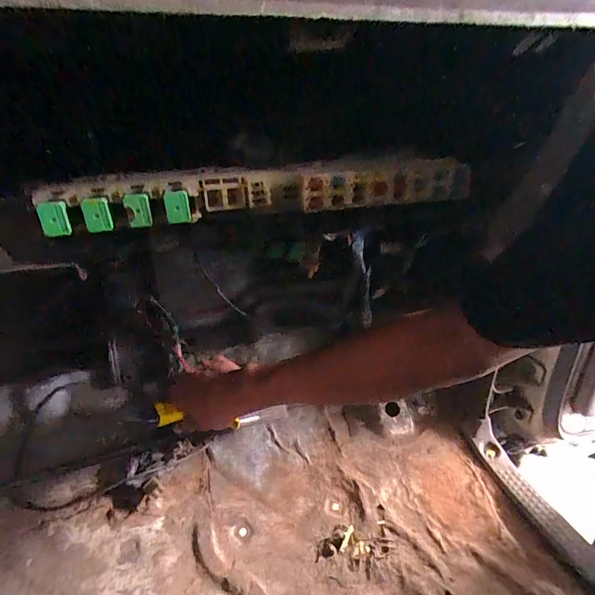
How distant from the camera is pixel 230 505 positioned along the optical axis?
52.5 cm

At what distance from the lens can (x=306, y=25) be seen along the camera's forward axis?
20.0cm

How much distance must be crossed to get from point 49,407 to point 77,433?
0.06 m

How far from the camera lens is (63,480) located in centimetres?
54.6

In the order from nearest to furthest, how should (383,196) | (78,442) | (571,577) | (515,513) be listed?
(383,196) → (571,577) → (515,513) → (78,442)

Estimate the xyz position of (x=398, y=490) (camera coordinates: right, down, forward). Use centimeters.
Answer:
(14.8, 28.2, 54.9)

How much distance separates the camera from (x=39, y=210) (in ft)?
0.75

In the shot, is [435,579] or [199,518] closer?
[435,579]

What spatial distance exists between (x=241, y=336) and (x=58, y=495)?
1.186ft

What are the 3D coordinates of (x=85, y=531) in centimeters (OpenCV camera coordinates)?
(-28.0, 31.0, 49.7)

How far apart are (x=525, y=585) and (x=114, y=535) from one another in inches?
20.10

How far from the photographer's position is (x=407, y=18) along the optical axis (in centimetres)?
21.0

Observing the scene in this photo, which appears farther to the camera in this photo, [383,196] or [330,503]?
[330,503]

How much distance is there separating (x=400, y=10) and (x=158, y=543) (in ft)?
1.96

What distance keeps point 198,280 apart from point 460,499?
0.53m

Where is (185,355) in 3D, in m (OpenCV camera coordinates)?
(-0.184, 0.096, 0.619)

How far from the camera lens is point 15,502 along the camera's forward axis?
52.1 cm

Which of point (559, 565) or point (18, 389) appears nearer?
point (559, 565)

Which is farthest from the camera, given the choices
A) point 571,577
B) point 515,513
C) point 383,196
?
point 515,513

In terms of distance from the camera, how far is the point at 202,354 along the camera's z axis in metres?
0.64

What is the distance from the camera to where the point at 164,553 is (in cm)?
47.4

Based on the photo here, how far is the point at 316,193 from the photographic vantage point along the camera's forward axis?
0.893 feet

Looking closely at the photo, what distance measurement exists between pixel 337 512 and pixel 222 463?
7.30 inches
